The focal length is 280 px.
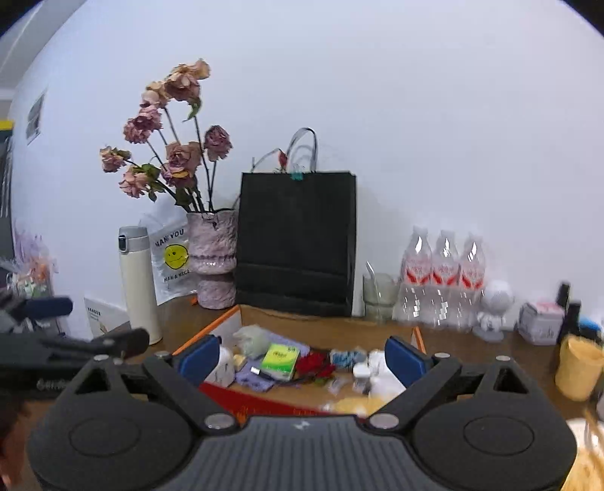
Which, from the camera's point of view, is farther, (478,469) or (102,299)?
(102,299)

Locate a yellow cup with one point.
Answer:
(577, 371)

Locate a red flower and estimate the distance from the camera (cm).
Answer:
(314,364), 40.9 cm

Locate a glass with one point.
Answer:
(379, 298)

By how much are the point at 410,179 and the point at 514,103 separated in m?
0.350

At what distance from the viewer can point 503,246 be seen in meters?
0.526

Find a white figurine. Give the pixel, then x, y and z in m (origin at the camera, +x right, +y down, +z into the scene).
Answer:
[492,305], at (0.411, 0.070, 0.507)

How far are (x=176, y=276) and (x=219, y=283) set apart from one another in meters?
0.173

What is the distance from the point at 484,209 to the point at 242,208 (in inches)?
21.23

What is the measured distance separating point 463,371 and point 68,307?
0.296 m

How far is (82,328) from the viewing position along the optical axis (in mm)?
1185

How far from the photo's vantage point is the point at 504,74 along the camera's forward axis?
40.6cm

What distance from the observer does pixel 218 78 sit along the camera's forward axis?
61.9 centimetres

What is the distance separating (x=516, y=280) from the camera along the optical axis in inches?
20.95

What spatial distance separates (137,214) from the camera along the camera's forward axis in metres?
0.827

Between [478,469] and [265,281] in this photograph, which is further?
[265,281]

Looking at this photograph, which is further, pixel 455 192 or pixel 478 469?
pixel 455 192

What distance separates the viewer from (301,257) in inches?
22.45

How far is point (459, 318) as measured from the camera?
22.51 inches

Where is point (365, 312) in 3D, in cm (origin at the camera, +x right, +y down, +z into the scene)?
(14.2, 9.0, 62.2)

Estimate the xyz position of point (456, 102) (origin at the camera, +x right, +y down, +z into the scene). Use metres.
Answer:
(0.345, -0.381, 0.475)
